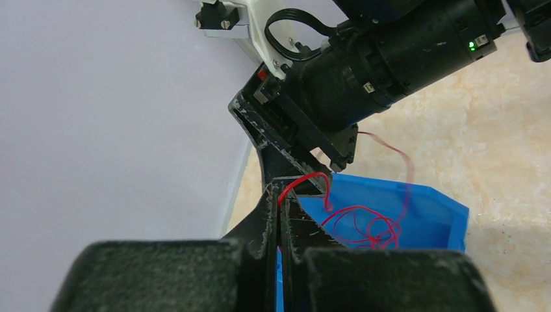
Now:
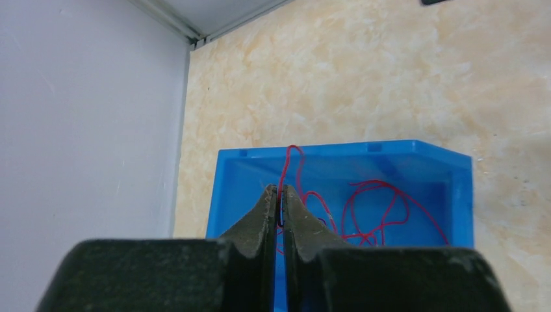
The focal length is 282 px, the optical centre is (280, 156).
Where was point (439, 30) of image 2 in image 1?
[468, 115]
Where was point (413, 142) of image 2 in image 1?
[428, 188]
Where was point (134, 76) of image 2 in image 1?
[227, 97]
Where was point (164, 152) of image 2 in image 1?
[234, 159]
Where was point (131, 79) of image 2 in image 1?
[225, 99]
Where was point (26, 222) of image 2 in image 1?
[143, 186]
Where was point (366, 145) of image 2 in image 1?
[396, 184]
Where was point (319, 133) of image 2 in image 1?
[362, 171]
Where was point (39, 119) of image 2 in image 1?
[166, 118]
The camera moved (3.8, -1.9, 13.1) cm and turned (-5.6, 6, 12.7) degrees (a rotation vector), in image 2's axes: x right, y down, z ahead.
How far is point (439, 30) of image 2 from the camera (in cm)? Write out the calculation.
Same point in image 1: (468, 115)
Lens distortion: small
Corrected for the turn = (468, 115) rotated by (5.6, -6, -12.7) degrees = (416, 54)
Disparity in y = 54 - 30 = 24 px
Pixels from centre = 54 - 156 = -102 px
Depth = (focal length · move down - pixels from centre · move ahead) / disparity = (282 · (-1.9) - (-102) · 13.1) / 24 = (-535.8 - (-1336.2)) / 24 = 800.4 / 24 = 33.4 cm
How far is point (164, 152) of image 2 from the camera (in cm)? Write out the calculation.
Same point in image 1: (234, 159)
Lens distortion: small
Corrected for the turn = (234, 159) rotated by (5.6, -6, -12.7) degrees = (202, 145)
Disparity in x = 202 - 164 = 38 px
Pixels from centre = 202 - 280 = -78 px
Depth = (focal length · move right - pixels from centre · move ahead) / disparity = (282 · 3.8 - (-78) · 13.1) / 38 = (1071.6 - (-1021.8)) / 38 = 2093.4 / 38 = 55.1 cm
